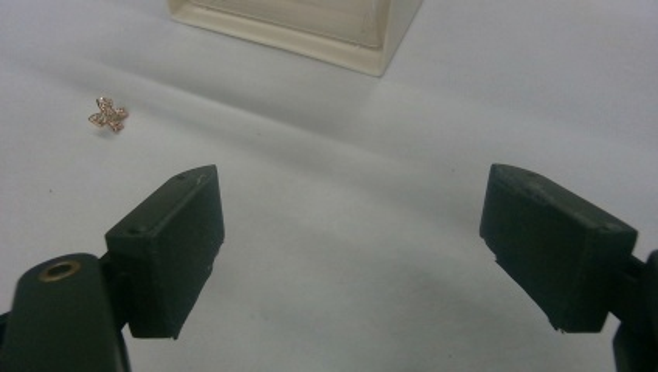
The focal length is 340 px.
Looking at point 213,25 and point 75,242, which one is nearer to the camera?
point 75,242

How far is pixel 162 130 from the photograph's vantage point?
0.164m

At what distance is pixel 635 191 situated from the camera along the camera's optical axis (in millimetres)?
139

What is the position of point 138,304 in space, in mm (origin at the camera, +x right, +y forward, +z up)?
(-37, 66, -23)

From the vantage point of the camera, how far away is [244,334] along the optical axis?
11.8 cm

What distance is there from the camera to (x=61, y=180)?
15.3cm

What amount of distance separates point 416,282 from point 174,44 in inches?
7.26

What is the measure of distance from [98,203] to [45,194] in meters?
0.027

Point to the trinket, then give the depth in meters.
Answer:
(109, 115), 0.164 meters

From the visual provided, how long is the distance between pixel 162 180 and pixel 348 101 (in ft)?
0.311

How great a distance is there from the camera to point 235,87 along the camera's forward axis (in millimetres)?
176

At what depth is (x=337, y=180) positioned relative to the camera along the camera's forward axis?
14.7 centimetres

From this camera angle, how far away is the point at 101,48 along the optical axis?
0.197 metres

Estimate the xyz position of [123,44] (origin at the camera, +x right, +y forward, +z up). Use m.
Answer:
(-0.121, 0.197, 0.084)

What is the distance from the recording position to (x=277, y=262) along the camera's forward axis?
0.130 meters

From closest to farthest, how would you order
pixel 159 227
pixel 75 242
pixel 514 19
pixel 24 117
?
pixel 159 227
pixel 75 242
pixel 24 117
pixel 514 19

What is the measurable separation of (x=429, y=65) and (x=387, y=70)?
0.023m
